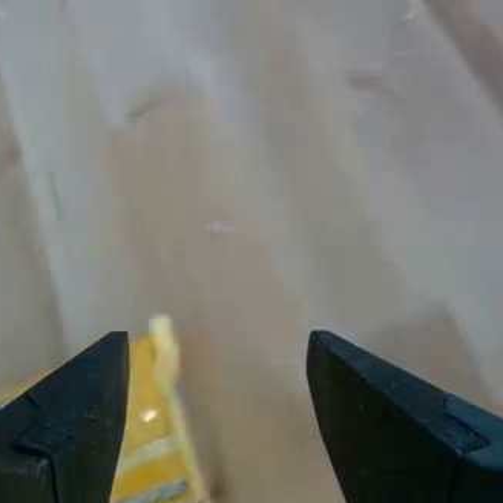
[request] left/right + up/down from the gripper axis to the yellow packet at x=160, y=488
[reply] It's 0.7 in to the left and 2.3 in down in the gripper's frame.
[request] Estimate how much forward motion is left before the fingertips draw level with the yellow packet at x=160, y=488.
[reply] Estimated 1.0 in.
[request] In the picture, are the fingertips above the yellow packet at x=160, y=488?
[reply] Yes.
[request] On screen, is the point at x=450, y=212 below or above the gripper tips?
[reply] In the 2D image, the point at x=450, y=212 is above the gripper tips.
